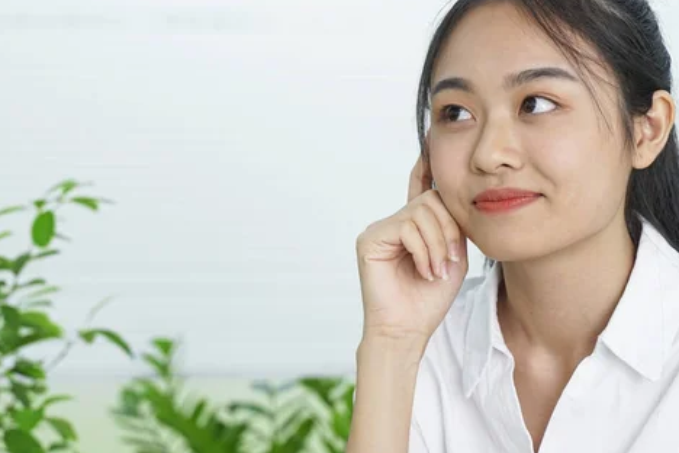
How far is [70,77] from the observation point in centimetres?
344

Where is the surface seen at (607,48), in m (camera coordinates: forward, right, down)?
(1.49, 0.35, -0.23)

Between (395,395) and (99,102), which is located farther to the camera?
(99,102)

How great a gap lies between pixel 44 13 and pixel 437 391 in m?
2.22

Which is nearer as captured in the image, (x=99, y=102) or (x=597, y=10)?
(x=597, y=10)

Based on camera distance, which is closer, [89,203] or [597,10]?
[597,10]

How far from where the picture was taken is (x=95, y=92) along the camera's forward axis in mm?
3443

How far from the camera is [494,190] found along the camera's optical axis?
4.80ft

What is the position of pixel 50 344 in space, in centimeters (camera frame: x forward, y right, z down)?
(352, -88, 36)

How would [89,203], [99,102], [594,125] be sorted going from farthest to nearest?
1. [99,102]
2. [89,203]
3. [594,125]

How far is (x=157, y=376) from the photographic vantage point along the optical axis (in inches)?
138

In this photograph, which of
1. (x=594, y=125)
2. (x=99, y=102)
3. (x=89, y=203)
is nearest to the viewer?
(x=594, y=125)

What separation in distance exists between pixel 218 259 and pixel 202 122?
41 cm

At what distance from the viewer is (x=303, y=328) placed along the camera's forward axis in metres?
3.51

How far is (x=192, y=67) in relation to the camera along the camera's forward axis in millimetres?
3425

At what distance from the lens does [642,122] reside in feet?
5.06

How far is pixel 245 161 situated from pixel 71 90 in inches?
22.1

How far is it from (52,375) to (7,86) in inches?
34.7

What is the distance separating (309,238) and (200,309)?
393 mm

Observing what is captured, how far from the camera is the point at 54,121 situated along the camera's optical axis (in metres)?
3.45

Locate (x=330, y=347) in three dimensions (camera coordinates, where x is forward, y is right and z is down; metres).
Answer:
(3.52, -0.03, 0.37)

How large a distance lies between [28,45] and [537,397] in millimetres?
2333

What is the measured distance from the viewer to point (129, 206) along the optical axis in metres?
3.47
